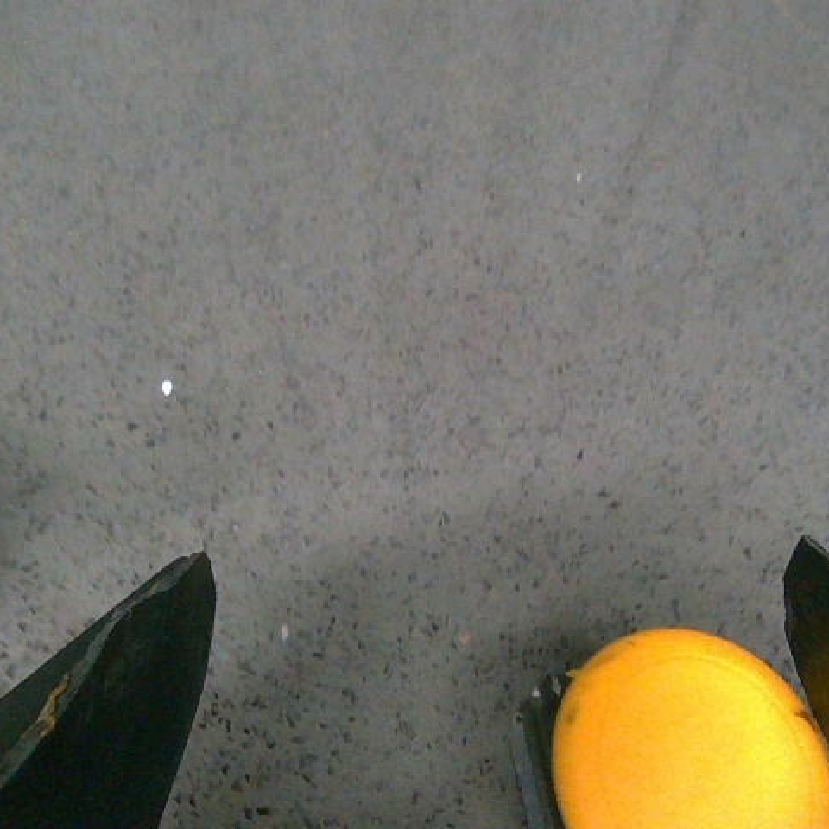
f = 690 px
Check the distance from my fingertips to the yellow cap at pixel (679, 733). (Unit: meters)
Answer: About 0.036 m.
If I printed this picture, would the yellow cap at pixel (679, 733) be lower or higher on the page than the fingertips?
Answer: Lower.
